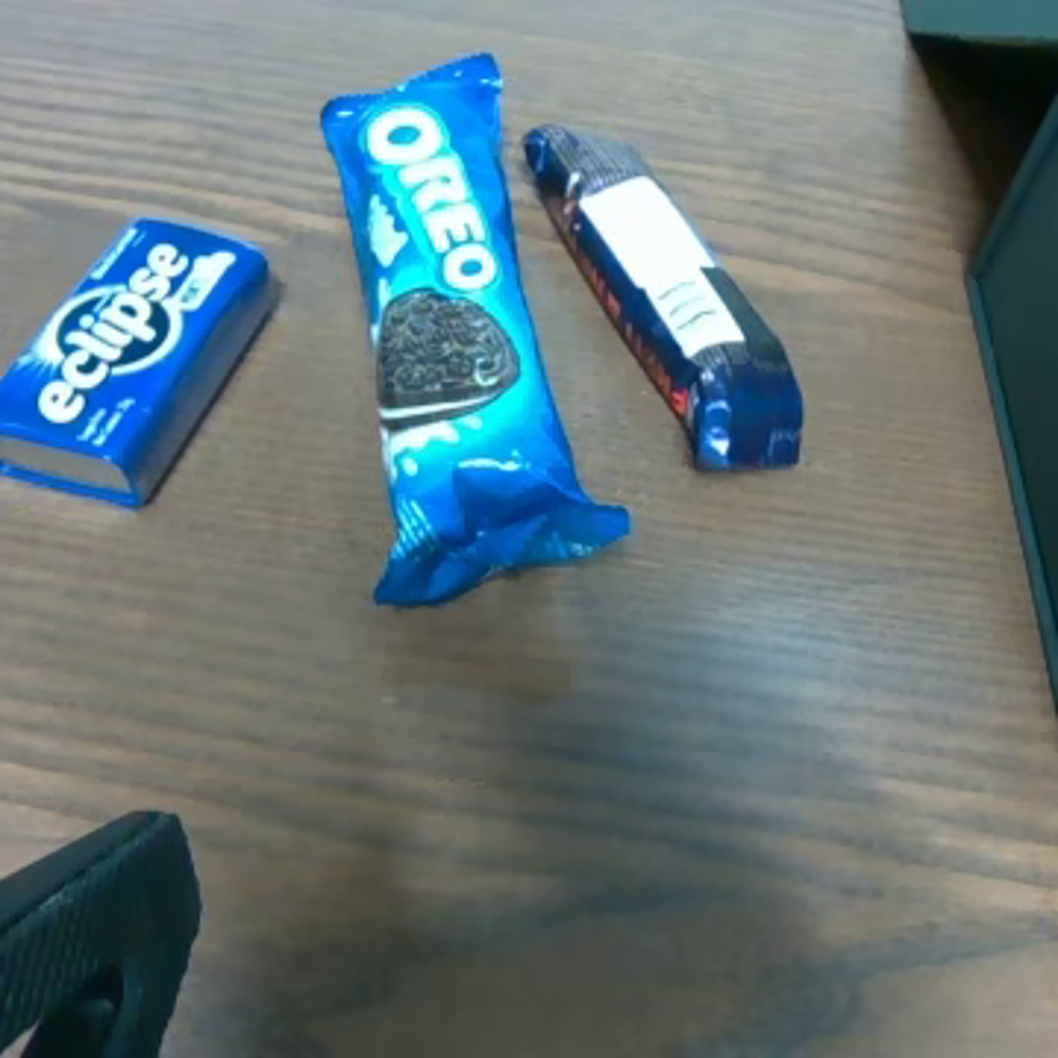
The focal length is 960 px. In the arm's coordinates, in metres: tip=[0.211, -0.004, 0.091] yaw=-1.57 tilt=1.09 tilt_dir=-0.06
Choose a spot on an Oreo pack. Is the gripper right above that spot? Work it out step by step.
Oreo pack: pixel (495, 512)
Going straight down, the gripper lands at: (550, 1030)
Offset right in the image ~ -0.018 m
Offset up in the image ~ 0.094 m
Image right, in the arm's axes = (cos(yaw), sin(yaw)) = (cos(-1.57), sin(-1.57)) = (0.001, -1.000)
Image up, in the arm's axes = (-sin(yaw), cos(yaw)) = (1.000, 0.001)
Move = offset right * image right + offset up * image up = -0.018 * (0.001, -1.000) + 0.094 * (1.000, 0.001) = (0.094, 0.018) m
Target = tip + move = (0.211, -0.004) + (0.094, 0.018) = (0.305, 0.014) m
Distance to move = sqrt(0.094**2 + 0.018**2) = 0.096 m
Lined up (within 0.02 m)? 0.096 >= 0.02, so no
